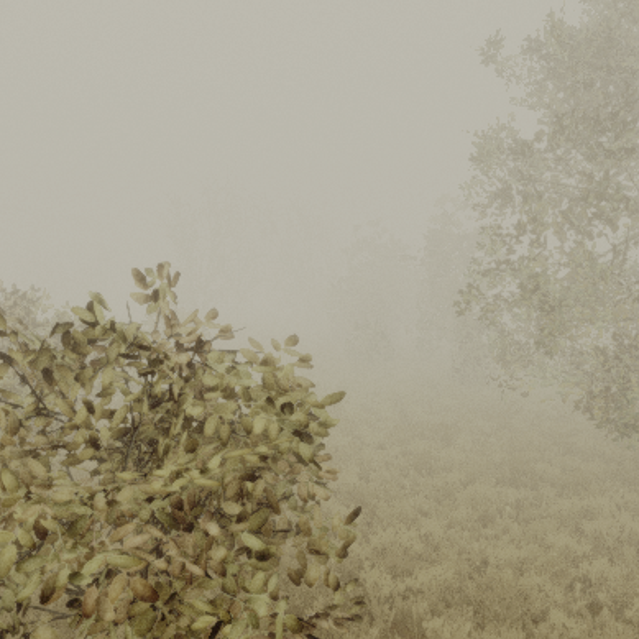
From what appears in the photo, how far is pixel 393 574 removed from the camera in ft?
21.2

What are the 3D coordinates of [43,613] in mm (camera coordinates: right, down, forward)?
(-2918, 3116, 5083)

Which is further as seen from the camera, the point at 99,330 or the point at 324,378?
the point at 324,378

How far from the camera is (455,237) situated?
23626 mm

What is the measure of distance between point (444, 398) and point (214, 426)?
12794 mm

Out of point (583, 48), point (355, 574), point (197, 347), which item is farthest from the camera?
point (583, 48)

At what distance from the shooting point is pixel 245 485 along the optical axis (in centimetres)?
320

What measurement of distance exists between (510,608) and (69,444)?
5.12m

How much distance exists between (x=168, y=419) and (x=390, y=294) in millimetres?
29864

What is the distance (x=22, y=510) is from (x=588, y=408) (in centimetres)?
1015

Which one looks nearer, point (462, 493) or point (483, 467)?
point (462, 493)

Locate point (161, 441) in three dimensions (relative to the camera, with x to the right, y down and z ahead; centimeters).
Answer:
(-106, 82, 338)

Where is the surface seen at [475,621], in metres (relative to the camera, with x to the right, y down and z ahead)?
(1.78, 3.52, 6.01)

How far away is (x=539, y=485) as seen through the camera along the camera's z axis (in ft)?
32.8

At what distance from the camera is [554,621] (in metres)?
5.67

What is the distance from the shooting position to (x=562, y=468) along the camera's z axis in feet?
35.7

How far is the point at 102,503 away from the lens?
2.53m

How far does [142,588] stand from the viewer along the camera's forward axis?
2.36 m

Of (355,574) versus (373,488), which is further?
(373,488)

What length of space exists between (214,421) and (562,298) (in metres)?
8.74

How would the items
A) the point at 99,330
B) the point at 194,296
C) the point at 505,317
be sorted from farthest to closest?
the point at 505,317 → the point at 194,296 → the point at 99,330

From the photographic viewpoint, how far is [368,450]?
10.7 m

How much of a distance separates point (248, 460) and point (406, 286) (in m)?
33.2
